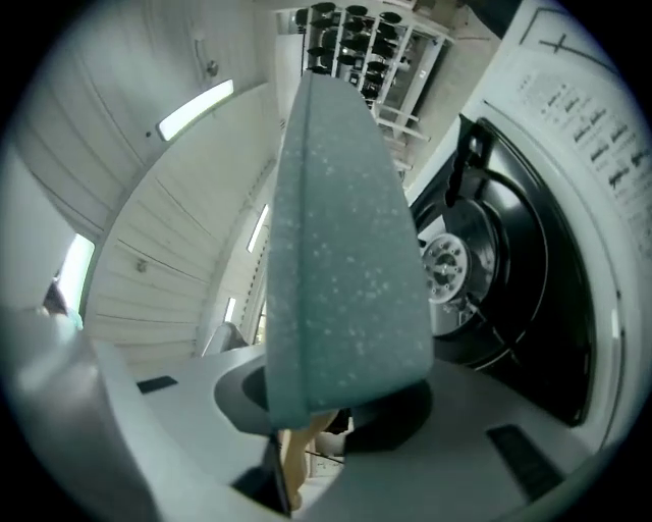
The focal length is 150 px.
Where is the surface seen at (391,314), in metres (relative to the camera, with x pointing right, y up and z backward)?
(0.028, -0.024, -0.062)

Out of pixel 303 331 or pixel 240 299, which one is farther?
pixel 240 299

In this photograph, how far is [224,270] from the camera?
2487mm

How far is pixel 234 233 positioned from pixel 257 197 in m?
0.987

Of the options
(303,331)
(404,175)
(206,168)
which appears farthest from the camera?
(404,175)

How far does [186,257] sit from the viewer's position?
175.1 centimetres

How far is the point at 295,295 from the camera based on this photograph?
6.2 cm

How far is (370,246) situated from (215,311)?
3.381 metres

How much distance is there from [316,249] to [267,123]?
428.0cm

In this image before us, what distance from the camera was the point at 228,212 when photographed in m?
2.515

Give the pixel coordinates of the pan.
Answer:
(335, 236)

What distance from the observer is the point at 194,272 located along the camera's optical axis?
194.6cm

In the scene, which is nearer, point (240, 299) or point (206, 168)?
point (206, 168)

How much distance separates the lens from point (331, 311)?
6.1 centimetres

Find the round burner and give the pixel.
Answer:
(446, 264)

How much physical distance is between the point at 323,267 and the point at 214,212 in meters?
2.914

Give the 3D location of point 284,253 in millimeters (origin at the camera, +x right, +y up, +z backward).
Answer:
(-18, 3, -63)

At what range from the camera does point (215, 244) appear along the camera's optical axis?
234.8cm

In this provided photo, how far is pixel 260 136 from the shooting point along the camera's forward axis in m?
2.643
